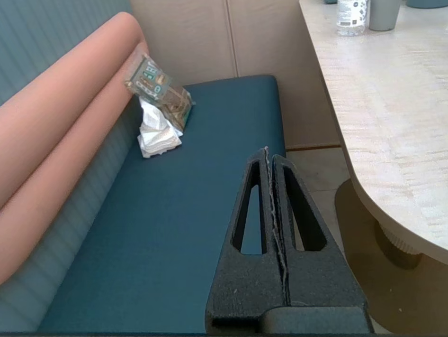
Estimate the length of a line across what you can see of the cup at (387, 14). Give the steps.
Physical size ≈ 6.3 cm
Opposite edges: (370, 14), (397, 15)
Size in the image = √((397 − 370)² + (15 − 14)²) = 27 px
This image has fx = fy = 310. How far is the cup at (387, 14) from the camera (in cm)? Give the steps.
Distance from the camera = focal length × physical size / size in the image = 310 × 6.3 / 27 = 72.3 cm
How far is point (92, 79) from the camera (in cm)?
81.3
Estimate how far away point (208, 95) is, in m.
1.318
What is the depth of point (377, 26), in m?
0.753
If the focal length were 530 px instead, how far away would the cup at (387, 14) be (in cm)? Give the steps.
Distance from the camera = focal length × physical size / size in the image = 530 × 6.3 / 27 = 123.7 cm
